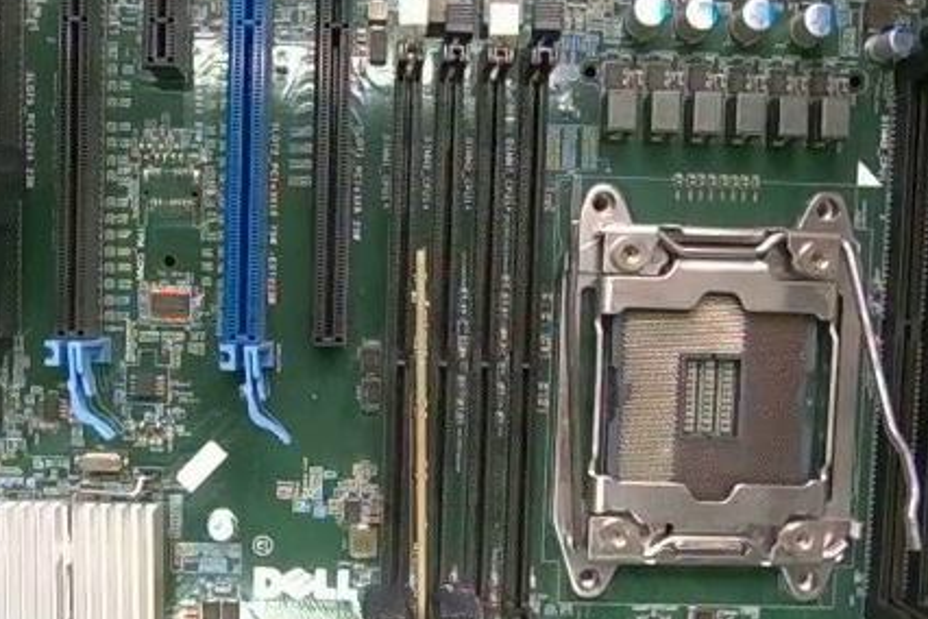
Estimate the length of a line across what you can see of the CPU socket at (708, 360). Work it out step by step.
Physical size ≈ 8.3 cm
Opposite edges: (704, 565), (711, 230)
Apparent size = √((711 - 704)² + (565 - 230)²) = 335 px
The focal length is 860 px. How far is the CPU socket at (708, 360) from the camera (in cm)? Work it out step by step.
Distance = focal length · physical size / apparent size = 860 · 8.3 / 335 = 21.3 cm
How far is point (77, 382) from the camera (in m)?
0.200
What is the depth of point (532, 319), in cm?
21.1
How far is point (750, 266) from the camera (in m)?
0.210
